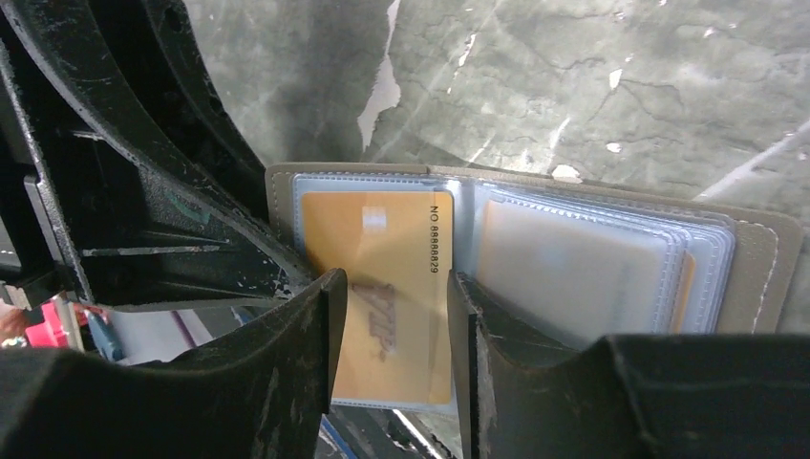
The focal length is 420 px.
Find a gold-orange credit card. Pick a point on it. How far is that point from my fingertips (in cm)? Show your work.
Where the fingertips would meet: pixel (396, 279), depth ≈ 14.9 cm
Gold-orange credit card: pixel (378, 233), depth ≈ 14.4 cm
Forward = object depth - fingertip depth = 14.4 - 14.9 = -0.5 cm
Right of the fingertips ≈ -0.6 cm
Down from the fingertips ≈ -1.6 cm
Straight-line distance = sqrt(forward^2 + right^2 + down^2) = sqrt((-0.5)^2 + (-0.6)^2 + (-1.6)^2) = 1.8 cm
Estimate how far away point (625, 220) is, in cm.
10.6
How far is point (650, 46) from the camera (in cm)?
10.1
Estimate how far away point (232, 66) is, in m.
0.24
